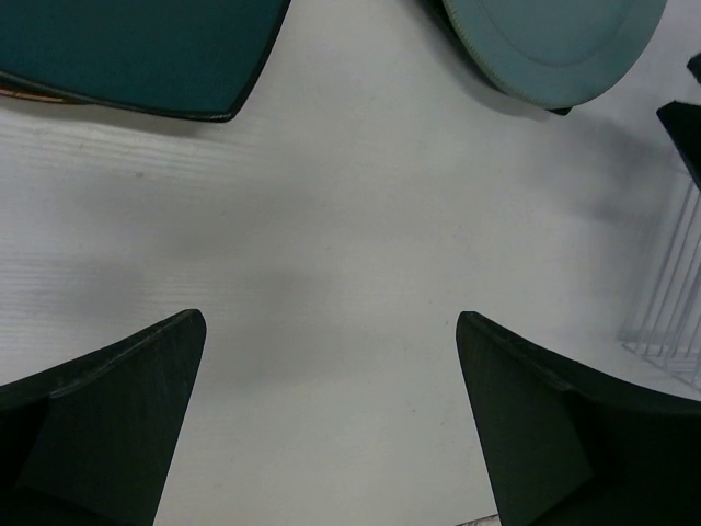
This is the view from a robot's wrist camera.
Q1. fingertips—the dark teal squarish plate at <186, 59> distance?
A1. 11.7cm

